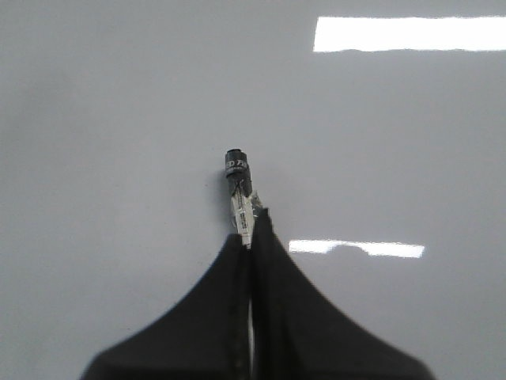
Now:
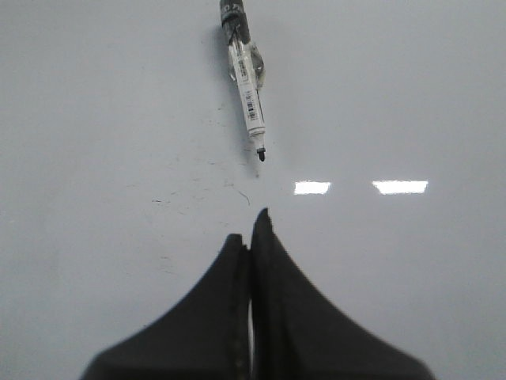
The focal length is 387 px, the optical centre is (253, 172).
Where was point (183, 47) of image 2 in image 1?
[188, 188]
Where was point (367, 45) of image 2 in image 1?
[361, 196]
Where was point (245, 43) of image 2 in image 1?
[247, 197]
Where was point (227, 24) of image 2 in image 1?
[231, 177]
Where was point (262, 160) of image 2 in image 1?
hidden
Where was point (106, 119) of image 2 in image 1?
[108, 257]
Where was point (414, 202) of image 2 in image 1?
hidden
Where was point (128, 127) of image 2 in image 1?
[129, 266]
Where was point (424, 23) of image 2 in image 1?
[414, 178]
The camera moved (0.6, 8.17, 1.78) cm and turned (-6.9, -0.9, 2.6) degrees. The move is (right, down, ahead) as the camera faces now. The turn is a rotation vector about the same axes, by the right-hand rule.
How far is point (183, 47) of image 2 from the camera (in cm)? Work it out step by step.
Match in image 1: (188, 188)
Lens distortion: small
Corrected for the turn = (188, 188) rotated by (6.9, 0.9, -2.6) degrees = (194, 144)
Shift in y = 144 - 47 = 97 px
Pixels from centre = 144 - 172 = -28 px
Depth = (focal length * move down - pixels from centre * move ahead) / shift = (387 * 8.17 - (-28) * 1.78) / 97 = (3161.79 - (-49.84)) / 97 = 3211.63 / 97 = 33.1 cm
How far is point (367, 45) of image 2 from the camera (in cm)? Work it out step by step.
Match in image 1: (361, 196)
Lens distortion: small
Corrected for the turn = (361, 196) rotated by (6.9, 0.9, -2.6) degrees = (368, 144)
Shift in y = 144 - 45 = 99 px
Pixels from centre = 144 - 172 = -28 px
Depth = (focal length * move down - pixels from centre * move ahead) / shift = (387 * 8.17 - (-28) * 1.78) / 99 = (3161.79 - (-49.84)) / 99 = 3211.63 / 99 = 32.4 cm
